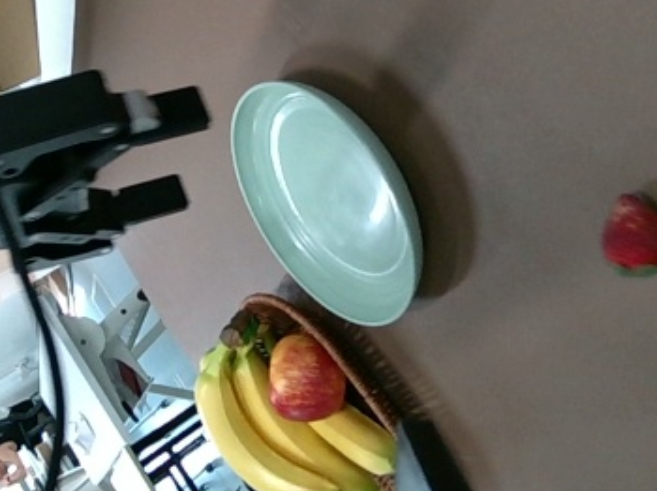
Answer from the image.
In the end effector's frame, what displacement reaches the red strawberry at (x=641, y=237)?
right by 196 mm, up by 10 mm, forward by 163 mm
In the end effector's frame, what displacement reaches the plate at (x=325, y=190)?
right by 80 mm, up by 2 mm, forward by 372 mm
